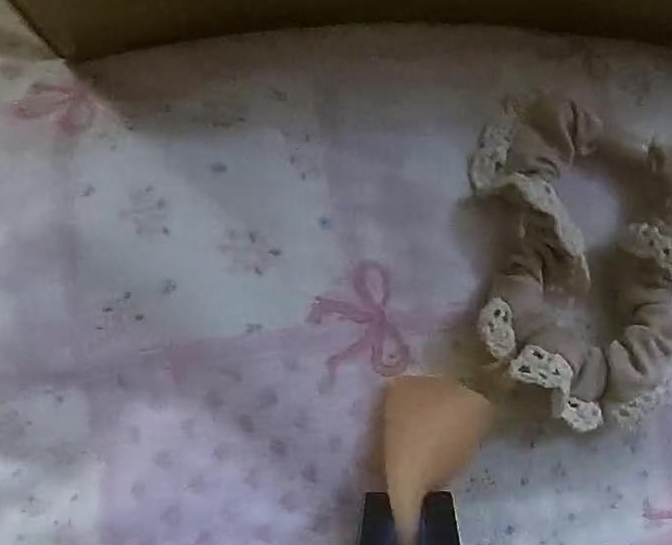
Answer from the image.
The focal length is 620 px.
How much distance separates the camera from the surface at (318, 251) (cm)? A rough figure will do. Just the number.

13

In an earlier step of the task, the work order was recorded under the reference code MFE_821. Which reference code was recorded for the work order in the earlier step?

MFE_821

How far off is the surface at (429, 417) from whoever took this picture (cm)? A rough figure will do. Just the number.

12

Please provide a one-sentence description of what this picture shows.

A gripper with dark jaws and a peach-coloured, fan-shaped item between them is positioned above a pale patterned fabric, on which a lace-trimmed fabric hair tie lies to the right.

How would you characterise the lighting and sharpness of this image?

Dim and somewhat soft.

